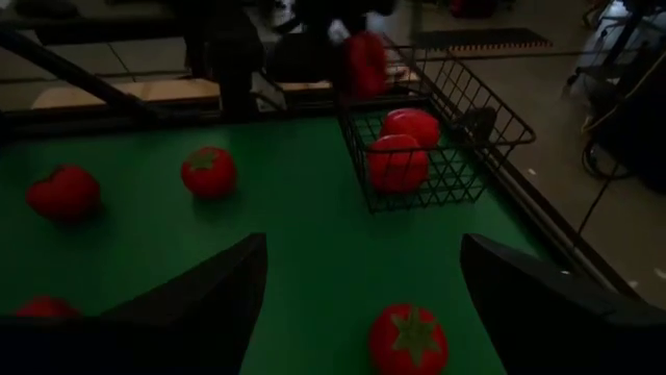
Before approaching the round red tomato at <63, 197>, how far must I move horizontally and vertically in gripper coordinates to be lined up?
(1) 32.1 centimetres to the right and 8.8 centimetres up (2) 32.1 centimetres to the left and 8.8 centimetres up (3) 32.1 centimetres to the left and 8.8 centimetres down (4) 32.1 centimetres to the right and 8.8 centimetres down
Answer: 3
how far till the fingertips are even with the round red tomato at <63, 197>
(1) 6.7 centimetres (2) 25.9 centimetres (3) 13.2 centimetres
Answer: 2
